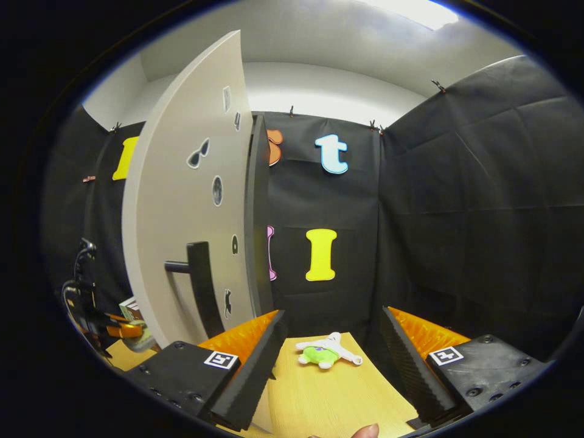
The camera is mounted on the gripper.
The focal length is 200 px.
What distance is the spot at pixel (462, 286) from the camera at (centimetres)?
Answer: Around 44.2 centimetres.
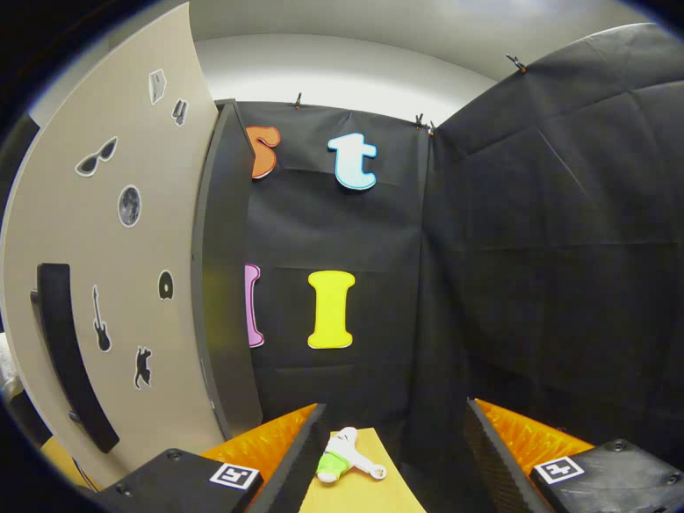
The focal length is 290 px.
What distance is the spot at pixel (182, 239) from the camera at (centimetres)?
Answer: Around 37.6 centimetres.
